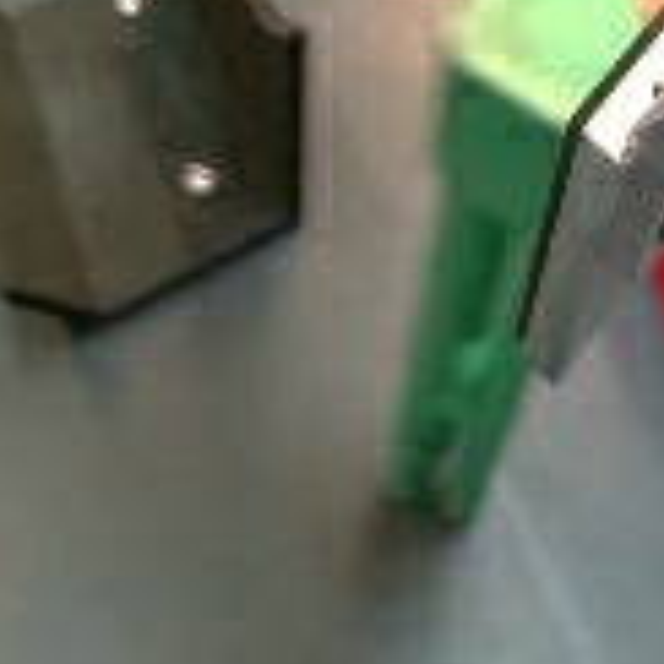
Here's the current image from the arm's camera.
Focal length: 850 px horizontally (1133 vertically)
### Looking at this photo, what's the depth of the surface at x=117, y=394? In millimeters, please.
roughly 282 mm

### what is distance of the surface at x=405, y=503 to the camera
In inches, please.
roughly 10.7 in

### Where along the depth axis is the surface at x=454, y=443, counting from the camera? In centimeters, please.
roughly 28.1 cm

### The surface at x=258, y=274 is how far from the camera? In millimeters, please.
roughly 303 mm

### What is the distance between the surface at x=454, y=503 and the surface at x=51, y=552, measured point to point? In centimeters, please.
roughly 12.5 cm

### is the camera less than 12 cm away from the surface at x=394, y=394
nope

